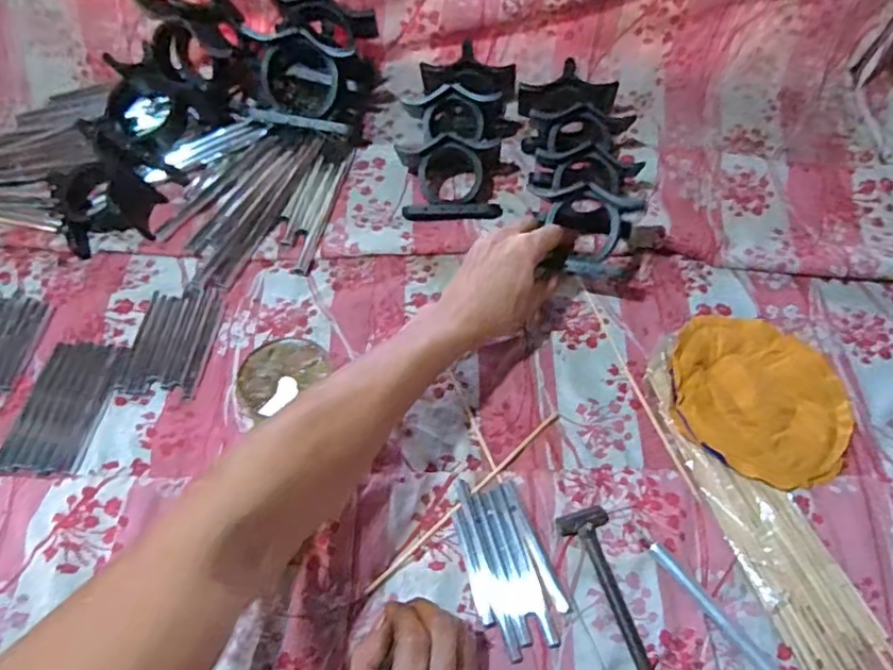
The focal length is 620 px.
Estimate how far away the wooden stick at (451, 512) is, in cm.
49.5
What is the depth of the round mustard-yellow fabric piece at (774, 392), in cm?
53.7
